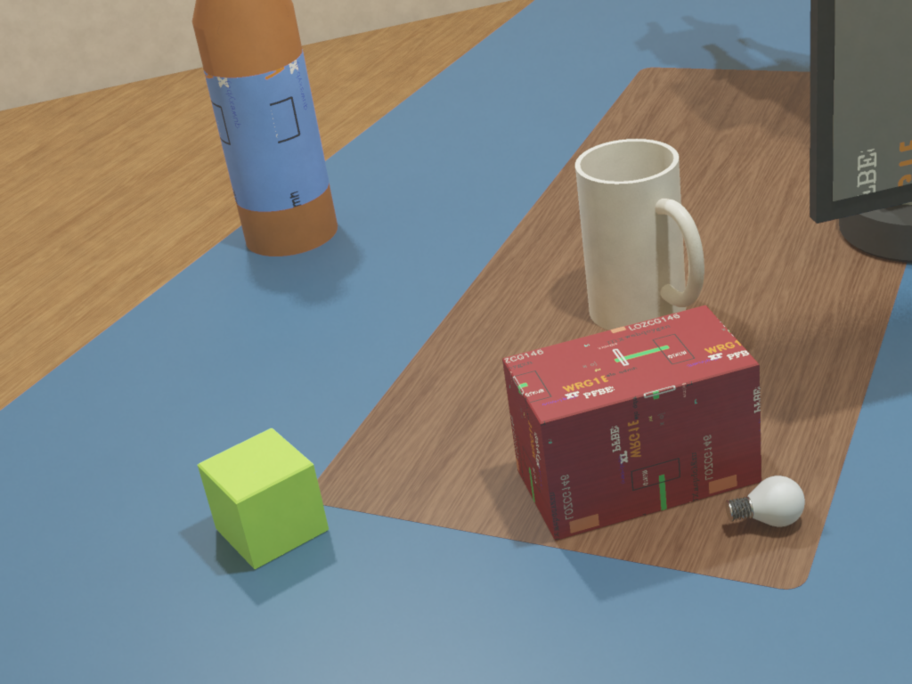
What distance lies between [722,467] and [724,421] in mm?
30

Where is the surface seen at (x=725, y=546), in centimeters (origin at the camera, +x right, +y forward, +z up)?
(14.3, 72.3, -10.8)

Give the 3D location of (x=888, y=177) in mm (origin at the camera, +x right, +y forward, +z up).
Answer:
(228, 719, 87)

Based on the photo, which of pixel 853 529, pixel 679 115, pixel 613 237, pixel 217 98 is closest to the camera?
pixel 853 529

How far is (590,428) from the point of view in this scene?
0.713 m

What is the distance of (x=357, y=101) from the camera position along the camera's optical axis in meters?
3.902

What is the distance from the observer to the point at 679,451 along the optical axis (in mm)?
736

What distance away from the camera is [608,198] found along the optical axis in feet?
2.829

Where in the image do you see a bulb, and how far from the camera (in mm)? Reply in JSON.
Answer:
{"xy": [769, 502], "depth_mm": 716}

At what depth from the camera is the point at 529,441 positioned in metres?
0.743

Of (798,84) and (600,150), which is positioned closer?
(600,150)

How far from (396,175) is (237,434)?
377 millimetres

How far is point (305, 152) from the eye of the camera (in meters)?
1.045

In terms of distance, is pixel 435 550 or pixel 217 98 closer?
pixel 435 550

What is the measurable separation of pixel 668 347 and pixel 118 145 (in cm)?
334.5

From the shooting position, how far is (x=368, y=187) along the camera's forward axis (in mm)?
1165

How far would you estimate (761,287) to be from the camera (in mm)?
941

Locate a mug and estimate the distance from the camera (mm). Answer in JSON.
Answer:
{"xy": [636, 233], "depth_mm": 872}
